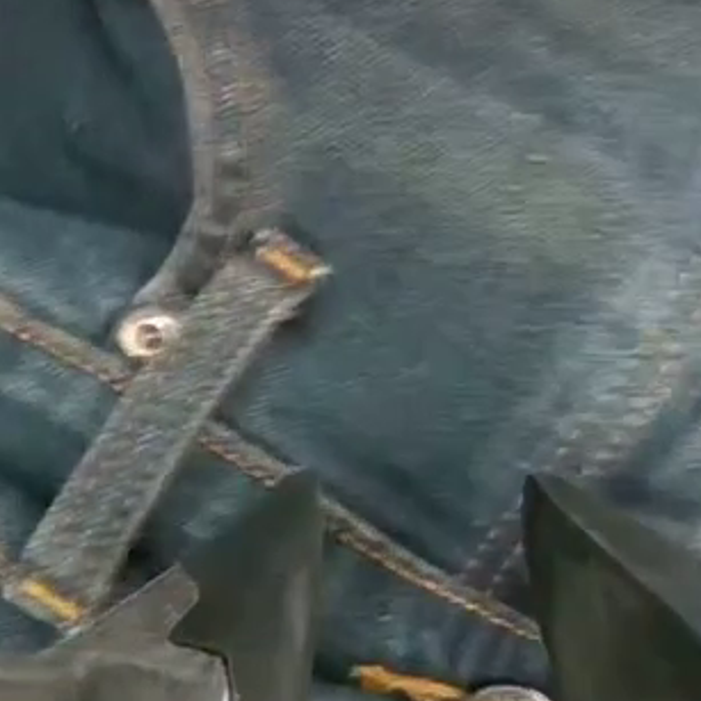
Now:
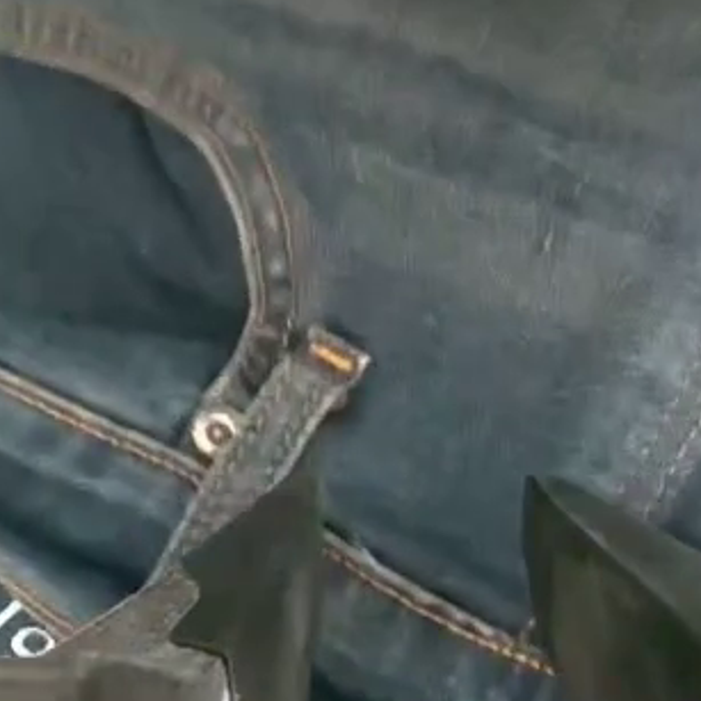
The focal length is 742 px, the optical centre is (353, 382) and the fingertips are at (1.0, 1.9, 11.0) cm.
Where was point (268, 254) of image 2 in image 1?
[220, 135]
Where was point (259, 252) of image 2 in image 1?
[210, 131]
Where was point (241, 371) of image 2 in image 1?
[179, 269]
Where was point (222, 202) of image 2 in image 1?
[172, 68]
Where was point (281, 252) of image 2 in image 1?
[236, 135]
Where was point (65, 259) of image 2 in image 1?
out of view
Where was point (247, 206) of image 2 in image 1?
[201, 77]
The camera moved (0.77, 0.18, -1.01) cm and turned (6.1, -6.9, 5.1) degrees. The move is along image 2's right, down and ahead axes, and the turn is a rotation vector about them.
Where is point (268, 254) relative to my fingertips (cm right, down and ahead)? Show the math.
Match in image 1: (220, 135)
Lens distortion: small
Corrected for the turn = (220, 135) rotated by (-6.1, 6.9, -5.1) degrees = (296, 231)
Disparity in x = 296 - 268 = 28 px
Pixels from centre = 296 - 353 = -57 px
Depth = (focal length * move right - pixels from centre * move ahead) / disparity = (742 * 0.77 - (-57) * (-1.01)) / 28 = (571.34 - 57.57) / 28 = 513.77 / 28 = 18.3 cm
Right of the camera = (x - centre x) * depth / focal length = (268 - 353) * 18.3 / 742 = -2.1 cm
Down from the camera = (y - centre y) * depth / focal length = (254 - 382) * 18.3 / 742 = -3.2 cm
Offset = (right, down, depth) - fingertips = (-2.1, -3.2, 18.3) - (1.0, 1.9, 11.0) = (-3.1, -5.1, 7.3) cm
Would the fingertips close on that exact spot? no
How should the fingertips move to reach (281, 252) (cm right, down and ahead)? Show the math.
Match in image 1: (236, 135)
Lens distortion: small
Corrected for the turn = (236, 135) rotated by (-6.1, 6.9, -5.1) degrees = (311, 230)
Disparity in x = 311 - 281 = 30 px
Pixels from centre = 311 - 353 = -42 px
Depth = (focal length * move right - pixels from centre * move ahead) / disparity = (742 * 0.77 - (-42) * (-1.01)) / 30 = (571.34 - 42.42) / 30 = 528.92 / 30 = 17.6 cm
Right of the camera = (x - centre x) * depth / focal length = (281 - 353) * 17.6 / 742 = -1.7 cm
Down from the camera = (y - centre y) * depth / focal length = (252 - 382) * 17.6 / 742 = -3.1 cm
Offset = (right, down, depth) - fingertips = (-1.7, -3.1, 17.6) - (1.0, 1.9, 11.0) = (-2.7, -5.0, 6.6) cm
Would the fingertips close on that exact spot? no
